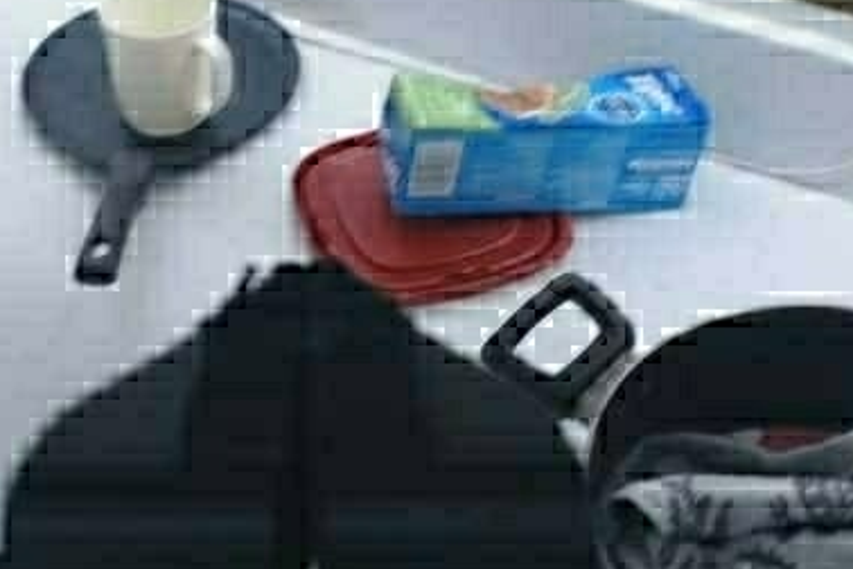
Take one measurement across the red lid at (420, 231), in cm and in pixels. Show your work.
Real span ≈ 15.2 cm
Endpoints: (296, 176), (523, 277)
Span in pixels = sqrt((523 - 296)^2 + (277 - 176)^2) = 248 px
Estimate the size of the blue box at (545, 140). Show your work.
Real span ≈ 18.4 cm
Endpoints: (382, 144), (705, 138)
Span in pixels = sqrt((705 - 382)^2 + (144 - 138)^2) = 323 px
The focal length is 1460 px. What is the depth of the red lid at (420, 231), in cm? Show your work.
Distance from the camera = focal length * real span / span in pixels = 1460 * 15.2 / 248 = 89.5 cm
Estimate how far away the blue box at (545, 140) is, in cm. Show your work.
Distance from the camera = focal length * real span / span in pixels = 1460 * 18.4 / 323 = 83.2 cm
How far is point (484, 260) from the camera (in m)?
0.825
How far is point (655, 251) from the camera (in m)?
0.843
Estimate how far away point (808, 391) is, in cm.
66.5
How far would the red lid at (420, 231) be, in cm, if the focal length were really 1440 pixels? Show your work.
Distance from the camera = focal length * real span / span in pixels = 1440 * 15.2 / 248 = 88.3 cm
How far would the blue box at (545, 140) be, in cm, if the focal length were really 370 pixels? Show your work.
Distance from the camera = focal length * real span / span in pixels = 370 * 18.4 / 323 = 21.1 cm
